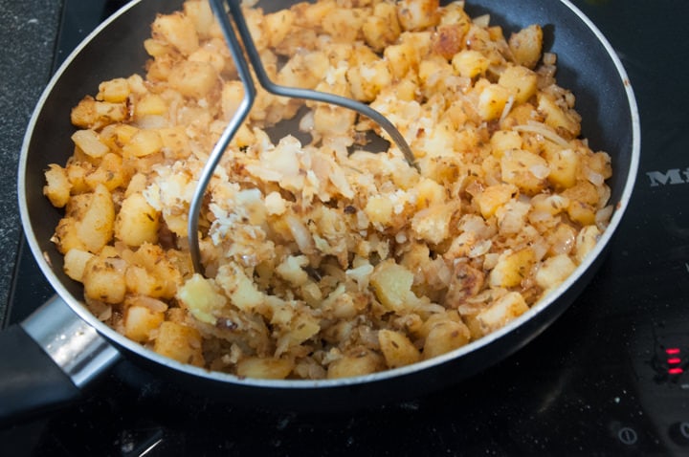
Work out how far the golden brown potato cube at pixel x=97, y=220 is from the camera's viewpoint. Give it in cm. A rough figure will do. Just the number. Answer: 46
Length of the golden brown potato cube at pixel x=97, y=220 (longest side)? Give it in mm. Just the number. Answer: 29
